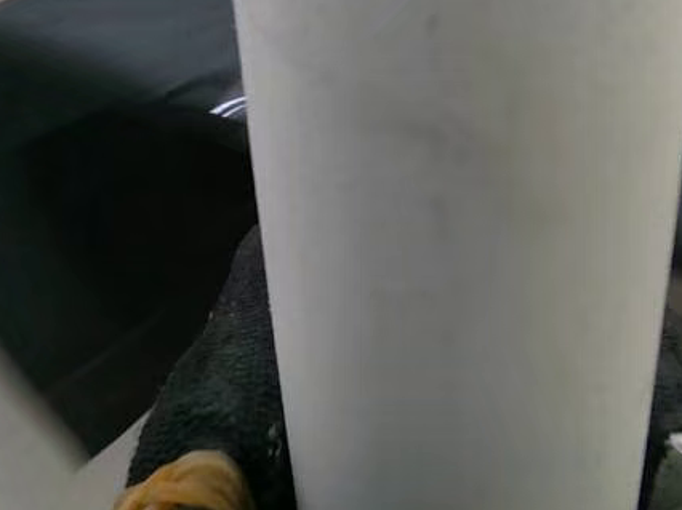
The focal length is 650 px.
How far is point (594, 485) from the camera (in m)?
0.056
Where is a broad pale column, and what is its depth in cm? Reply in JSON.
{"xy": [468, 10], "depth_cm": 4.8}
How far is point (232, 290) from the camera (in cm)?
7.6
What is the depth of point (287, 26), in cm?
5.3
